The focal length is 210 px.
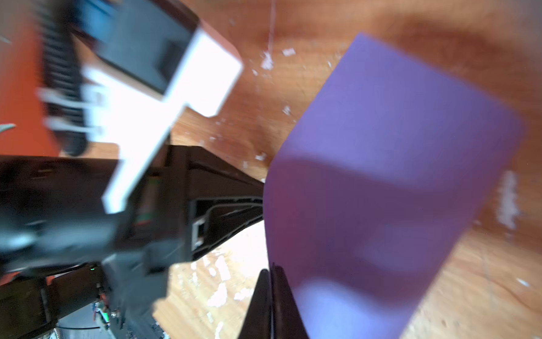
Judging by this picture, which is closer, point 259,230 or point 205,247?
point 205,247

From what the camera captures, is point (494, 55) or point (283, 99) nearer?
point (494, 55)

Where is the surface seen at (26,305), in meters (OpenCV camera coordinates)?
(-0.354, 0.184, 0.303)

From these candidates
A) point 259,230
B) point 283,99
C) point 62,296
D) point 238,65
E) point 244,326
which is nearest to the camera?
point 244,326

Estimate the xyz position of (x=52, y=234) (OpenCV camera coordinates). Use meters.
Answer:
(-0.112, 0.031, 0.106)

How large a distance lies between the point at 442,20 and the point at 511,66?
4.0cm

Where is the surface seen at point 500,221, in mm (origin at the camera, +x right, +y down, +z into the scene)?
(120, 25, 108)

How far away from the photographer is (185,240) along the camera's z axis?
0.313ft

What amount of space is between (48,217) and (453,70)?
0.23 meters

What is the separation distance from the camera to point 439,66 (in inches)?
4.52

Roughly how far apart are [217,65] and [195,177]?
6.6 cm

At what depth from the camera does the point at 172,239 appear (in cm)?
9.3

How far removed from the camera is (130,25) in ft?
0.24

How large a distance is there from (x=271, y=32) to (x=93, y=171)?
0.16 metres

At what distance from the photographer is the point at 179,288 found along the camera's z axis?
0.27m

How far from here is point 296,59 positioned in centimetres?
15.9

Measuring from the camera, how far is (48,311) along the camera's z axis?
324mm

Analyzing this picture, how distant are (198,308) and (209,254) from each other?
0.07 m

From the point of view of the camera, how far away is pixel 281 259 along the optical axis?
123mm

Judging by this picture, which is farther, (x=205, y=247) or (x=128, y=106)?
(x=205, y=247)

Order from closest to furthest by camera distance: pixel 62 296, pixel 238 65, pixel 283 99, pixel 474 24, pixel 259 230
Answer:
pixel 238 65, pixel 474 24, pixel 283 99, pixel 259 230, pixel 62 296

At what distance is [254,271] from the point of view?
0.653ft

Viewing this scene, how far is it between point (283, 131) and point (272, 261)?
9.5 centimetres
